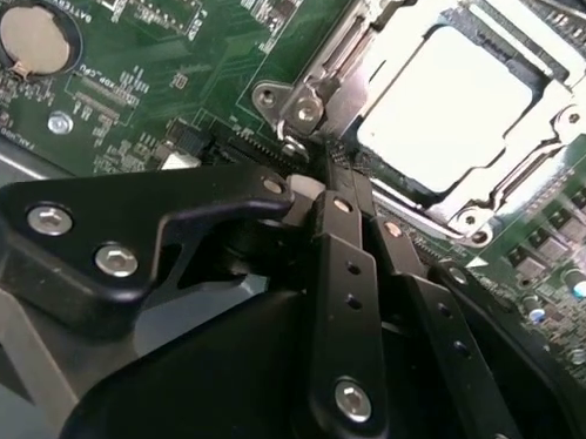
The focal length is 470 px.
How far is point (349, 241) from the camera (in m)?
0.106
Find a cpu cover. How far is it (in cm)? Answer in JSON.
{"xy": [401, 7], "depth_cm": 12.8}
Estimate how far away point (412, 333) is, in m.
0.089
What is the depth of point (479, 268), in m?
0.181
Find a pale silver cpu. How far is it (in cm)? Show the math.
Pixel: (448, 108)
Opposite edges: (401, 171), (493, 55)
Size in pixels = sqrt((493 - 401)^2 + (171 - 55)^2) = 148 px
True size ≈ 4.4 cm
Distance from the camera = focal length * true size / size in pixels = 470 * 4.4 / 148 = 14.0 cm
